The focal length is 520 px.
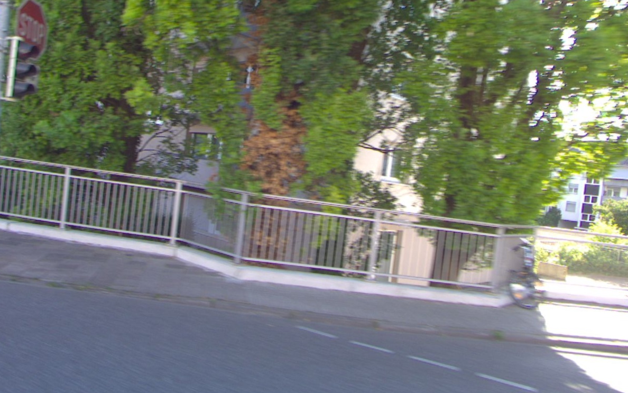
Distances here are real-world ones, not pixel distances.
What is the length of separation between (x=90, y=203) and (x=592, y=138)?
993 centimetres

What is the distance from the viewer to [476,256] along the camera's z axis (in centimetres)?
1046

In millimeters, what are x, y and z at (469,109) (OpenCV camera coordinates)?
(2803, -1512, 9570)

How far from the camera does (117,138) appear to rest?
32.1 ft

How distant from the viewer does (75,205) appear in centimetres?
1099

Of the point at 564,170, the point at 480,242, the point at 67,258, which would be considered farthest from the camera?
the point at 564,170

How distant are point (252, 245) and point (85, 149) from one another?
137 inches

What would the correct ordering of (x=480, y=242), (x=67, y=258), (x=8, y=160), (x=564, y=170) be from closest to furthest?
(x=67, y=258)
(x=480, y=242)
(x=8, y=160)
(x=564, y=170)

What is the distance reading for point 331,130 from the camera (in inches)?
338

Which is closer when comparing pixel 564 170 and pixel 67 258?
pixel 67 258

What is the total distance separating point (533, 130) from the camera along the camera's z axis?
10.4 meters

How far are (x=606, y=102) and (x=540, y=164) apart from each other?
3.42 metres

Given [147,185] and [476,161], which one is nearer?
[476,161]

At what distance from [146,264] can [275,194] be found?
2371 mm

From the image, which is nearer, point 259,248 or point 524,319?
point 524,319

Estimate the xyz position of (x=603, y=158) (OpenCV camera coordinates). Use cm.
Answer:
(552, -70, 1020)

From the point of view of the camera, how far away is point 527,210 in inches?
395

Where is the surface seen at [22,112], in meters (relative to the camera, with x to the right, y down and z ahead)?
(-5.55, -1.53, 9.69)

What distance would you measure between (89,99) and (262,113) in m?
4.76

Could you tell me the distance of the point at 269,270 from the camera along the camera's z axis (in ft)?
32.0

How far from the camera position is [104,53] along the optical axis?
413 inches

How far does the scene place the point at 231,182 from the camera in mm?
9110

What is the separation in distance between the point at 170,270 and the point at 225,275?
890mm
